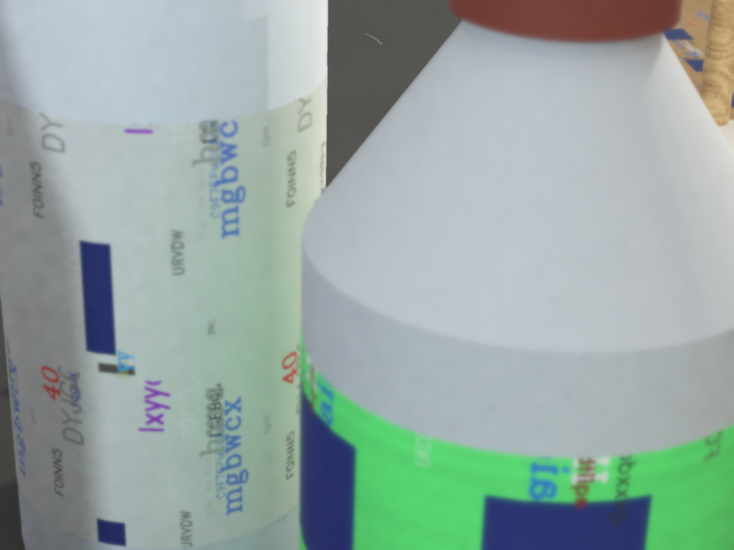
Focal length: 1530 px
Input: Please tell me the depth of the spot at [716, 440] as seen from the camera.
Output: 0.195 meters
Input: The spot at [396, 198] closer than 0.4 meters to the lens?
Output: Yes
Input: What's the range from the camera to the spot at [137, 231]?
Output: 0.264 meters
Input: what is distance of the spot at [342, 292] to the camera
Output: 0.195 meters
